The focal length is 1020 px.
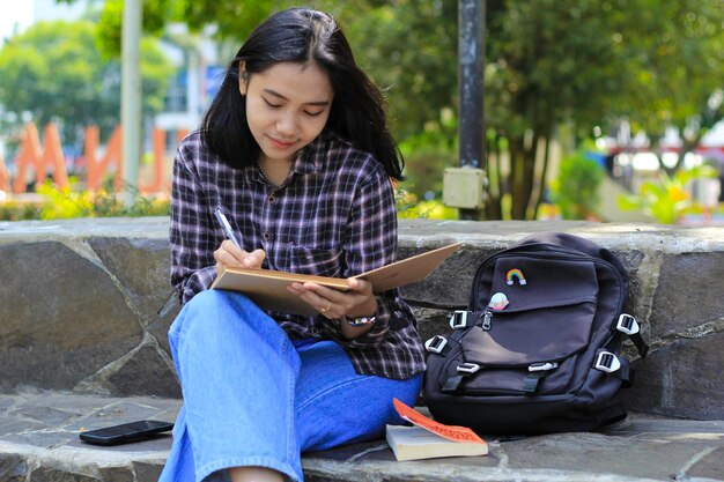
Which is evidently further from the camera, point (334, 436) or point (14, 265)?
point (14, 265)

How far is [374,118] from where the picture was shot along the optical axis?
2.61 m

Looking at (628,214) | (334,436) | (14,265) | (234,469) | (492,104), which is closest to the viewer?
(234,469)

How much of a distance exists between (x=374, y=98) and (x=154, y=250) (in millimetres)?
1170

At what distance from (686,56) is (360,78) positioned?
22.6ft

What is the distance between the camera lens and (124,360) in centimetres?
350

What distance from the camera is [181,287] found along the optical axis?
2.57 m

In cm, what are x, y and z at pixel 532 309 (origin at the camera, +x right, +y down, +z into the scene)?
(45, 18, 272)

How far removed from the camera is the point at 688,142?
24.0 meters

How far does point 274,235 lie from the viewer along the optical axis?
262 cm

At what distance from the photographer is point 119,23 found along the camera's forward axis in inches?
407

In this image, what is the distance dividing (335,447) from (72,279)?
1.41 metres

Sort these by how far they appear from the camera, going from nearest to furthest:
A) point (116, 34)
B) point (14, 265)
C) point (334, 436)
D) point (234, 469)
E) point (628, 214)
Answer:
point (234, 469) < point (334, 436) < point (14, 265) < point (116, 34) < point (628, 214)

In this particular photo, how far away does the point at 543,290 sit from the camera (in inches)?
109

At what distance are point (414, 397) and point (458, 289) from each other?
57 cm

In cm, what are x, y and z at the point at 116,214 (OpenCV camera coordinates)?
(-125, -14, 521)

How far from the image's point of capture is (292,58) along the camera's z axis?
2404 millimetres

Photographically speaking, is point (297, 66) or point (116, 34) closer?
point (297, 66)

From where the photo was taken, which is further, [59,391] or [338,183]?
[59,391]

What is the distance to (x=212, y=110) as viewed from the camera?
8.68ft

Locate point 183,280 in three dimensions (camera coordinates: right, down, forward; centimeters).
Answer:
(-45, 10, 259)

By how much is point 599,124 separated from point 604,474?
703 centimetres

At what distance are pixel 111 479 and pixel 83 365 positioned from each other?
0.92 m
